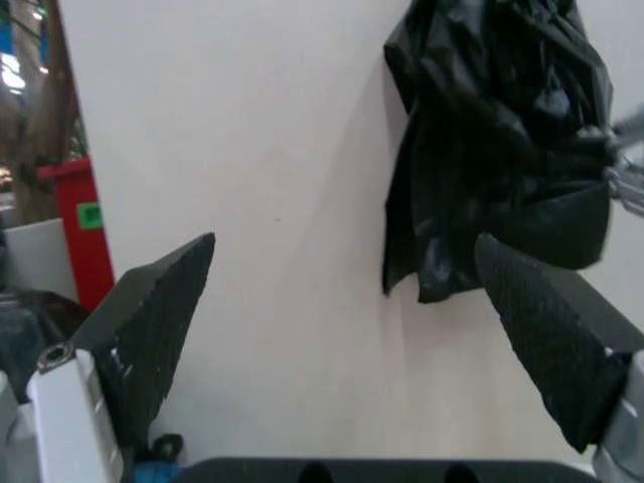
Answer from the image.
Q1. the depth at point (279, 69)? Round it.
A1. about 46 centimetres

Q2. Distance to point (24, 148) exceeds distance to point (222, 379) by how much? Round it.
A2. about 23 centimetres

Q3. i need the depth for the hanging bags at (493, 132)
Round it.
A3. about 40 centimetres

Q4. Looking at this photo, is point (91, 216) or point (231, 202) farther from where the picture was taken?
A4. point (91, 216)

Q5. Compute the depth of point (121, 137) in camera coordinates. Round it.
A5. about 47 centimetres

